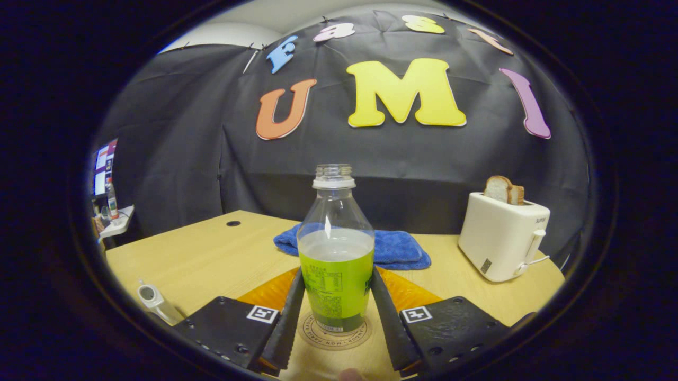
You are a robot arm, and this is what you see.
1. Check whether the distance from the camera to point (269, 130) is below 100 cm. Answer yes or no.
Yes.
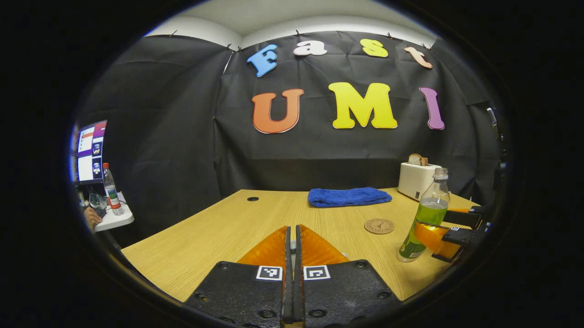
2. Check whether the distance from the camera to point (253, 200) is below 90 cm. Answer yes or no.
Yes.
